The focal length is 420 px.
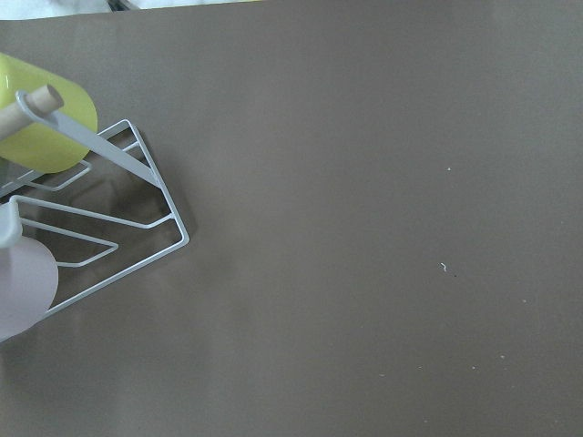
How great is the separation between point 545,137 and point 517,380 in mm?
207

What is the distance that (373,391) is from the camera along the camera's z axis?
13.85 inches

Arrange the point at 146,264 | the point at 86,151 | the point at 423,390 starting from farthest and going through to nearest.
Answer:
the point at 146,264 → the point at 423,390 → the point at 86,151

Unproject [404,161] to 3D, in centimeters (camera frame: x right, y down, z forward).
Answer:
(10.0, -5.3, 37.8)

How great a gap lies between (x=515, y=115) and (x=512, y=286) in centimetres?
15.1

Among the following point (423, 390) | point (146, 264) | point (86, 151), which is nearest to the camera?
point (86, 151)

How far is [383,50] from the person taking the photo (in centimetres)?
39.5

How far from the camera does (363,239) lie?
1.219ft

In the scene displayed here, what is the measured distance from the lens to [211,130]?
0.400m

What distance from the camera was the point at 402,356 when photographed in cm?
35.4

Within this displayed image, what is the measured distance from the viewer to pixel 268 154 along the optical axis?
39.1 centimetres

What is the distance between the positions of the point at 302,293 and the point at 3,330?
22.2 cm

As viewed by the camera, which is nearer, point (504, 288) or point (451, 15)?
point (504, 288)

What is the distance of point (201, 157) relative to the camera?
39.7cm

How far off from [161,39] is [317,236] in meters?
0.249

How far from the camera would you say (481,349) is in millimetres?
349

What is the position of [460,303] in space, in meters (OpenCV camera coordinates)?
(0.141, 0.069, 0.356)

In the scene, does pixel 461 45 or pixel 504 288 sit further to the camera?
pixel 461 45

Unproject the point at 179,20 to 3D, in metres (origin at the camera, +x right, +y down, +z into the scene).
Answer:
(-0.111, -0.199, 0.419)

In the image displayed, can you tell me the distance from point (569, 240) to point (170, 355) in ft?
1.165

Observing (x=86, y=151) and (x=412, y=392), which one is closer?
(x=86, y=151)

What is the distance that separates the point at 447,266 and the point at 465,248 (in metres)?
0.022

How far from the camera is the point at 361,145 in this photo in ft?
1.260
